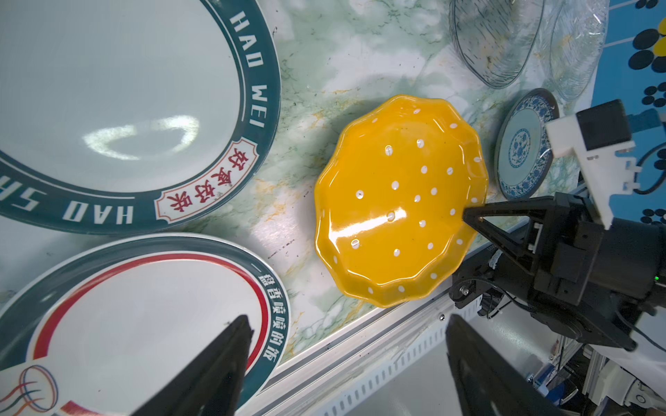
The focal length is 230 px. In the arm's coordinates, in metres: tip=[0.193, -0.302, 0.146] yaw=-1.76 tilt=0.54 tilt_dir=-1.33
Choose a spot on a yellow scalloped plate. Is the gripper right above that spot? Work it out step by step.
Yellow scalloped plate: at (401, 179)
Spot straight below the gripper: (272, 221)
Offset right in the picture ~ 0.131 m
Offset up in the picture ~ 0.026 m
Picture right, in the arm's axes = (cos(yaw), sin(yaw)) = (cos(-1.76), sin(-1.76)) = (-0.188, -0.982)
Picture up, in the arm's axes = (-sin(yaw), cos(yaw)) = (0.982, -0.188)
Move = offset right * picture right + offset up * picture up = 0.131 * (-0.188, -0.982) + 0.026 * (0.982, -0.188) = (0.001, -0.134) m
Target = tip + move = (0.193, -0.302) + (0.001, -0.134) = (0.194, -0.436) m
Length of the move = sqrt(0.001**2 + (-0.134)**2) = 0.134 m
Lined up (within 0.02 m)? 0.134 >= 0.02, so no
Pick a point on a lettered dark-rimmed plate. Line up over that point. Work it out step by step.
Lettered dark-rimmed plate: at (139, 88)
Spot straight below the gripper: (272, 221)
Offset right in the picture ~ -0.076 m
Offset up in the picture ~ 0.098 m
Picture right, in the arm's axes = (cos(yaw), sin(yaw)) = (cos(-1.76), sin(-1.76)) = (-0.188, -0.982)
Picture up, in the arm's axes = (-sin(yaw), cos(yaw)) = (0.982, -0.188)
Move = offset right * picture right + offset up * picture up = -0.076 * (-0.188, -0.982) + 0.098 * (0.982, -0.188) = (0.111, 0.056) m
Target = tip + move = (0.193, -0.302) + (0.111, 0.056) = (0.304, -0.246) m
Length of the move = sqrt(0.111**2 + 0.056**2) = 0.124 m
Lined up already (within 0.02 m)? 0.124 >= 0.02, so no
